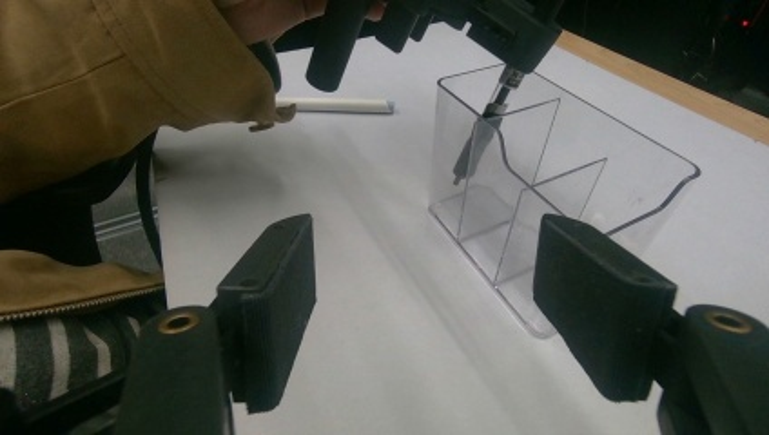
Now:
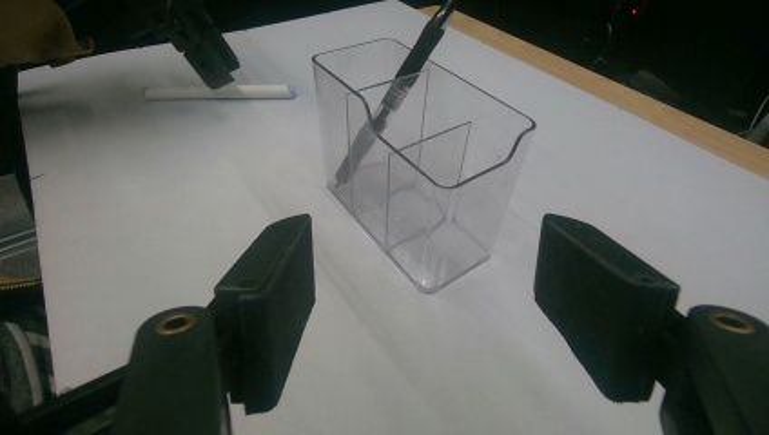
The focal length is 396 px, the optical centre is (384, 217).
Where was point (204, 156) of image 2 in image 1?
[306, 169]
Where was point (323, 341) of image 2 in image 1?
[431, 378]
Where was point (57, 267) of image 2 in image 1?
[176, 270]
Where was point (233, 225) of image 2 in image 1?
[336, 243]
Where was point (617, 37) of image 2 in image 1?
[723, 51]
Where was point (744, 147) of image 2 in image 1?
out of view
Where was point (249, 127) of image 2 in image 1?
[349, 142]
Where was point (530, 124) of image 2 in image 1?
[693, 170]
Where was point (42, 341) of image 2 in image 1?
hidden
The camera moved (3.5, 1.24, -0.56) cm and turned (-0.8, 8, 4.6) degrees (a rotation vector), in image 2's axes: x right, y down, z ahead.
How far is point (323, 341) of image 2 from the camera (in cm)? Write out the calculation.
In image 1: (431, 378)
Lens distortion: small
Corrected for the turn = (431, 378) rotated by (0.8, -8, -4.6) degrees = (388, 368)
Shift in x = 388 - 323 = 65 px
Pixels from centre = 388 - 384 = 4 px
Depth = (focal length * move right - pixels from centre * move ahead) / shift = (396 * 3.5 - 4 * (-0.56)) / 65 = (1386 - (-2.24)) / 65 = 1388.24 / 65 = 21.4 cm
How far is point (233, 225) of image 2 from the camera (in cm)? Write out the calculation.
In image 1: (336, 243)
Lens distortion: small
Corrected for the turn = (336, 243) rotated by (0.8, -8, -4.6) degrees = (281, 244)
Shift in x = 281 - 233 = 48 px
Pixels from centre = 281 - 384 = -103 px
Depth = (focal length * move right - pixels from centre * move ahead) / shift = (396 * 3.5 - (-103) * (-0.56)) / 48 = (1386 - 57.68) / 48 = 1328.32 / 48 = 27.7 cm
